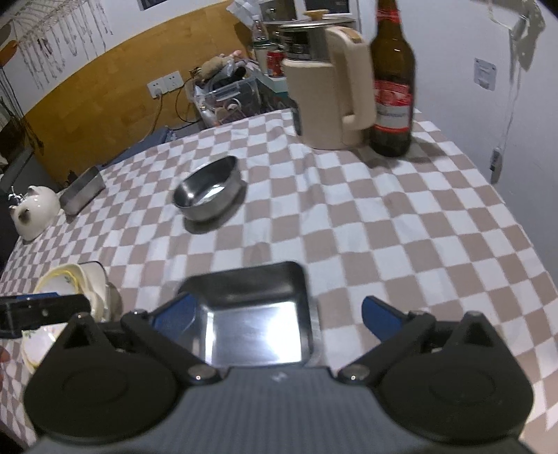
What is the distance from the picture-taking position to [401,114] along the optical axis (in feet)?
1.039

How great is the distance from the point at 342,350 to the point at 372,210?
186mm

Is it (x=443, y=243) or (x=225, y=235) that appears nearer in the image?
(x=443, y=243)

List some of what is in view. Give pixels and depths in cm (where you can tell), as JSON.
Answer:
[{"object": "cream electric kettle", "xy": [330, 89], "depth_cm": 33.5}, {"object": "floral plate", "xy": [68, 285], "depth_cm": 29.6}, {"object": "round steel bowl", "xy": [208, 193]}, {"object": "brown beer bottle", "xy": [392, 82], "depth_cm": 28.3}, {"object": "white cat-shaped pot", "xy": [33, 211]}, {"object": "square steel tray", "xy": [256, 320], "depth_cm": 26.9}]

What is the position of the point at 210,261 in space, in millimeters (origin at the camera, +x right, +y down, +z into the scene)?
(-90, 28, 331)

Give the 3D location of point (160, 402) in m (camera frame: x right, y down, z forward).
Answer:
(-0.026, 0.035, 0.044)

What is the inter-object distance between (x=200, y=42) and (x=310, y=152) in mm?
994

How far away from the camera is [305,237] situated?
0.323m

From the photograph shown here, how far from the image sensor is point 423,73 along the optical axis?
0.474m

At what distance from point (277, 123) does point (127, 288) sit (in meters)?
0.430

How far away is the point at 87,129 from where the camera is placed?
98.6 centimetres

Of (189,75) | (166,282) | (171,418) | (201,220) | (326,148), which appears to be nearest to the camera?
(171,418)

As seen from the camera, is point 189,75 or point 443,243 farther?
point 189,75

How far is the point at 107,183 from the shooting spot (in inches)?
21.64

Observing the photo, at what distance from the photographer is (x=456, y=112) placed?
436 mm

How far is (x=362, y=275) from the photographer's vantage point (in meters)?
0.276

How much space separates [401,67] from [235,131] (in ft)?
1.238

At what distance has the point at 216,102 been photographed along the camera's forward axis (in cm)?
85.9
